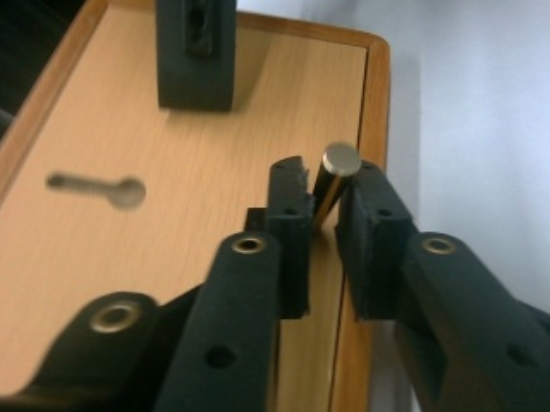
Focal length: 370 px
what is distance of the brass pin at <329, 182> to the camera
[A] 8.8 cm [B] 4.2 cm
[A]
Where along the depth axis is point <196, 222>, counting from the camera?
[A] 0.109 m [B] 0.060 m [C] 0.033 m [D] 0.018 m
[A]
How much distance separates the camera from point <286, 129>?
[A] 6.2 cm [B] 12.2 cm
[B]
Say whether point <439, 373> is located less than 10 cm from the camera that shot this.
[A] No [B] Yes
[B]
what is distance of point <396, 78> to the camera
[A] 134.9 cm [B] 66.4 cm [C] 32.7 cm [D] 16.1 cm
[D]
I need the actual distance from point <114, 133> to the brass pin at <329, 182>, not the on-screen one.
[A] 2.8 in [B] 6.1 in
[A]
